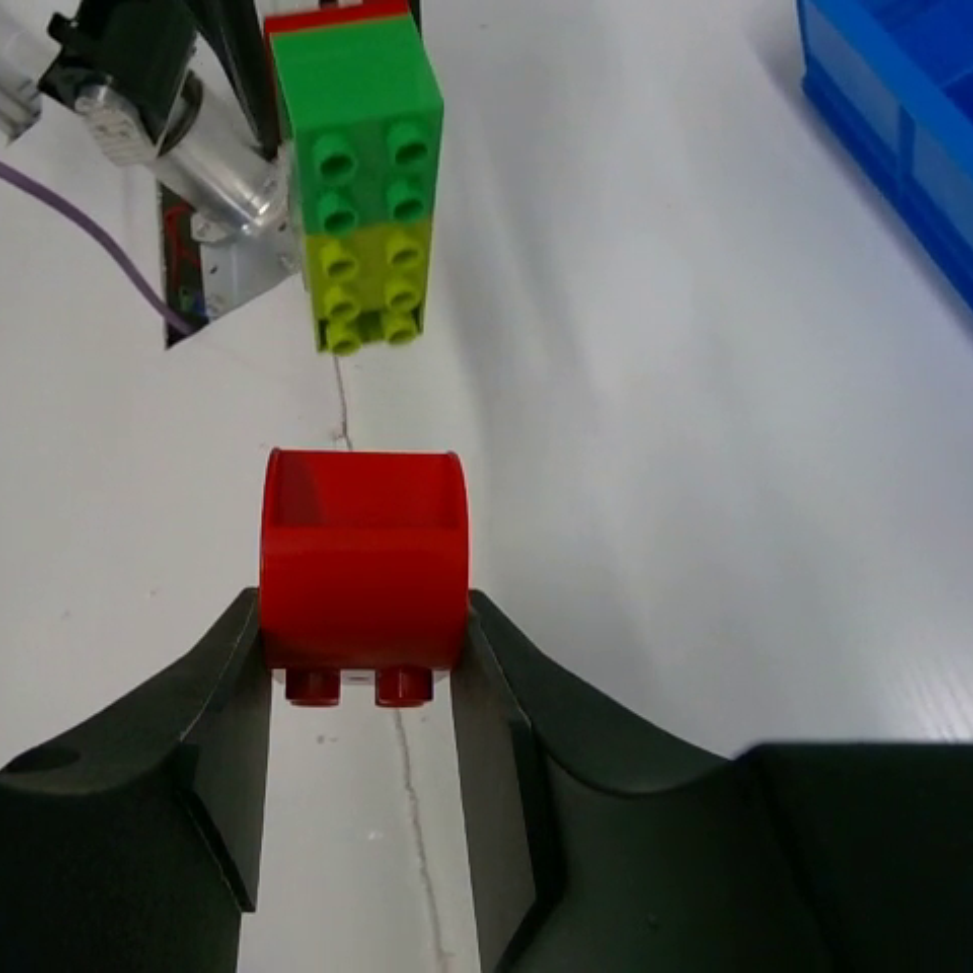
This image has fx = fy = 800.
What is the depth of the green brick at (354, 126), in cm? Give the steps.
Real size ≈ 3.1 cm
Endpoints: (291, 137), (441, 112)
Size in the image = √((441 - 291)² + (137 - 112)²) = 152 px
Distance from the camera = focal length · real size / size in the image = 800 · 3.1 / 152 = 16.3 cm
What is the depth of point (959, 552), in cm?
28.8
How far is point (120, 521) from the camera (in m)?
0.530
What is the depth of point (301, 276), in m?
0.509
